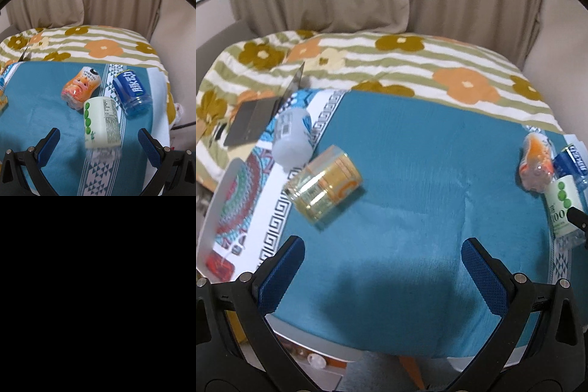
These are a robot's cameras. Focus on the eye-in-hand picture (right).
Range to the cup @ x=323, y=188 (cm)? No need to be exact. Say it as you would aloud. eighteen centimetres
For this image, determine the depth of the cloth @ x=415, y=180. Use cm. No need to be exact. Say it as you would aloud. twenty-five centimetres
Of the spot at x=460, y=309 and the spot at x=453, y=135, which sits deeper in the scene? the spot at x=453, y=135
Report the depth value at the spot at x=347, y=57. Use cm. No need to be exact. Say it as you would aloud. seventy centimetres
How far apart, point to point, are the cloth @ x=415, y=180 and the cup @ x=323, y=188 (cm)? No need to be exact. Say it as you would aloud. twelve centimetres
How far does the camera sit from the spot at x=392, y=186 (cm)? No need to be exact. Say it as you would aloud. twenty-four centimetres
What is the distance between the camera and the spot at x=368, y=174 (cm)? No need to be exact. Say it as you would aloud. twenty-five centimetres
